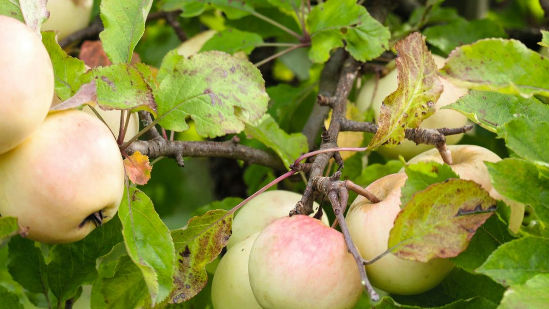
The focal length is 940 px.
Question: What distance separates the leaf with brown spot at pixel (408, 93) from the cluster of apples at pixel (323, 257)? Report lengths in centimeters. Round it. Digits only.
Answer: 10

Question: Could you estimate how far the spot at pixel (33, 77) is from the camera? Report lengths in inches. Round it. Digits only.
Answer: 16

